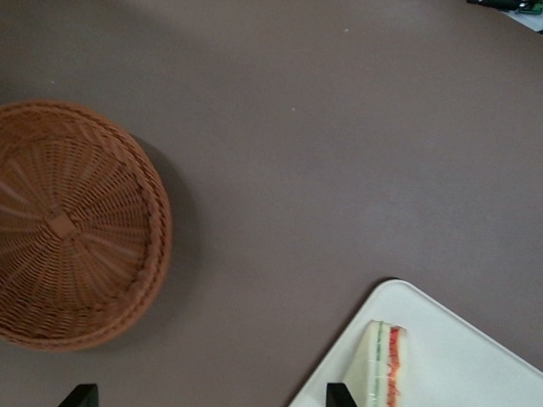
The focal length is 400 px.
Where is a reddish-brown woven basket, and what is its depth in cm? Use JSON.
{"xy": [54, 218], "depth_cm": 48.5}
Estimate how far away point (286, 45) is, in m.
0.477
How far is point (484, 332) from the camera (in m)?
0.512
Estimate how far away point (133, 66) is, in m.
0.483
